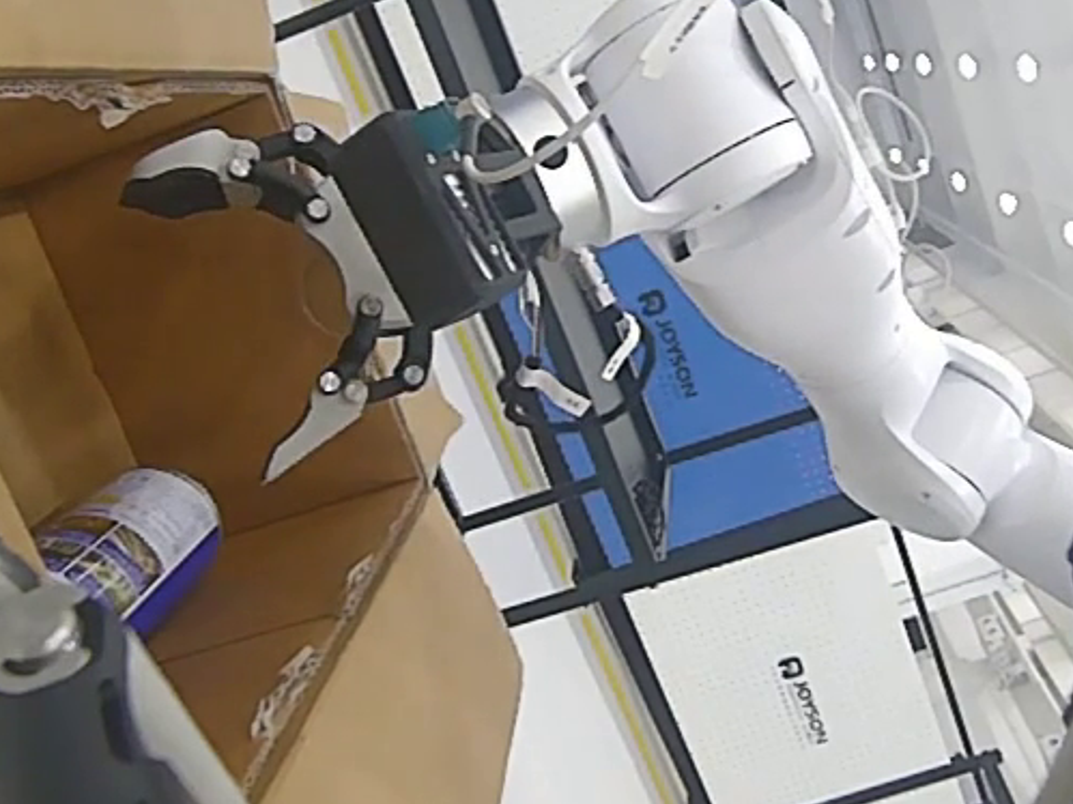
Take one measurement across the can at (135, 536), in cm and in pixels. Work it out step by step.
Real size ~ 5.9 cm
Endpoints: (91, 499), (193, 584)
Size in pixels = sqrt((193 - 91)**2 + (584 - 499)**2) = 133 px
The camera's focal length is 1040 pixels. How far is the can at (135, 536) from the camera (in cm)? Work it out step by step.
Distance from the camera = focal length * real size / size in pixels = 1040 * 5.9 / 133 = 46.1 cm
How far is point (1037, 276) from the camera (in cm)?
682.9
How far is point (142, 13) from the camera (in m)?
0.378
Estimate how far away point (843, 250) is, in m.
0.482
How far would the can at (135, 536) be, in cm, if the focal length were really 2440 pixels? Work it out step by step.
Distance from the camera = focal length * real size / size in pixels = 2440 * 5.9 / 133 = 108.2 cm
